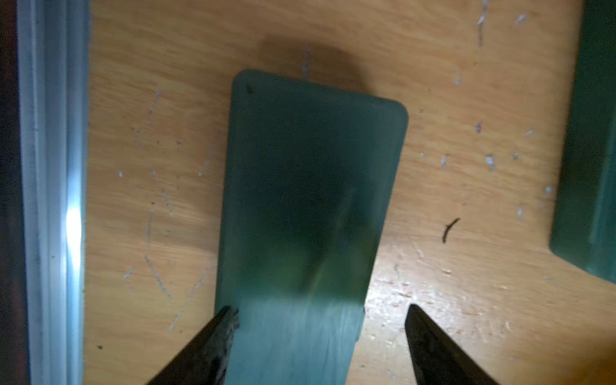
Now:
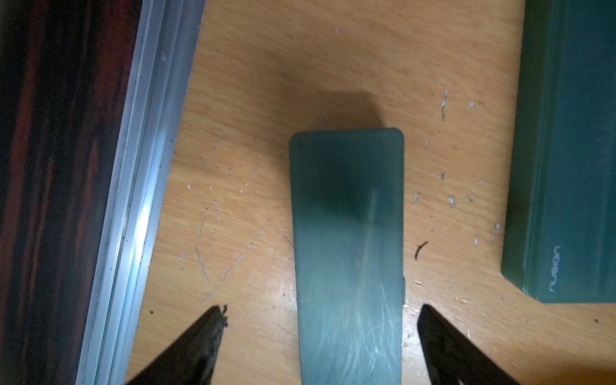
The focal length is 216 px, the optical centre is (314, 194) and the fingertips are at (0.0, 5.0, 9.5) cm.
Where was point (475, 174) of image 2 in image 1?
[522, 122]
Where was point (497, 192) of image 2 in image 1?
[550, 143]
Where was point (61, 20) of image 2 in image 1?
out of view
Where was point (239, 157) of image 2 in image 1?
[190, 124]
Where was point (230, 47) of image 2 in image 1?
out of view
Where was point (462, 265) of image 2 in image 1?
[502, 243]
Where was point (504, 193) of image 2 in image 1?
[559, 145]
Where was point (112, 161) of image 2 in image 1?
[17, 149]
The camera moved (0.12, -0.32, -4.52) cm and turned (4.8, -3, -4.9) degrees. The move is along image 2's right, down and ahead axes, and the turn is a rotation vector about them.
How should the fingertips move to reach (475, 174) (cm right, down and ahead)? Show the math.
In image 1: (522, 122)
Lens distortion: small
With the camera's turn undone = (522, 122) rotated by (-4.8, 3, 4.9) degrees = (545, 157)
Disparity in x = 545 − 475 = 70 px
Pixels from centre = 545 − 314 = 231 px
Depth = (focal length × move right − pixels from centre × move ahead) ÷ disparity = (216 × 0.12 − 231 × (-4.52)) ÷ 70 = (25.92 − (-1044.12)) ÷ 70 = 1070.04 ÷ 70 = 15.3 cm
Right of the camera = (x − centre x) × depth ÷ focal length = (475 − 314) × 15.3 ÷ 216 = 11.4 cm
Down from the camera = (y − centre y) × depth ÷ focal length = (174 − 194) × 15.3 ÷ 216 = -1.4 cm
Offset = (right, down, depth) − fingertips = (11.4, -1.4, 15.3) − (0.0, 5.0, 9.5) = (11.4, -6.4, 5.8) cm
Would the fingertips close on that exact spot? no
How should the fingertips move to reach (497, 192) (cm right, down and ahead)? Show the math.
In image 1: (550, 143)
Lens distortion: small
With the camera's turn undone = (550, 143) rotated by (-4.8, 3, 4.9) degrees = (576, 181)
Disparity in x = 576 − 497 = 79 px
Pixels from centre = 576 − 314 = 262 px
Depth = (focal length × move right − pixels from centre × move ahead) ÷ disparity = (216 × 0.12 − 262 × (-4.52)) ÷ 79 = (25.92 − (-1184.24)) ÷ 79 = 1210.16 ÷ 79 = 15.3 cm
Right of the camera = (x − centre x) × depth ÷ focal length = (497 − 314) × 15.3 ÷ 216 = 13.0 cm
Down from the camera = (y − centre y) × depth ÷ focal length = (192 − 194) × 15.3 ÷ 216 = -0.1 cm
Offset = (right, down, depth) − fingertips = (13.0, -0.1, 15.3) − (0.0, 5.0, 9.5) = (13.0, -5.1, 5.8) cm
Would the fingertips close on that exact spot? no
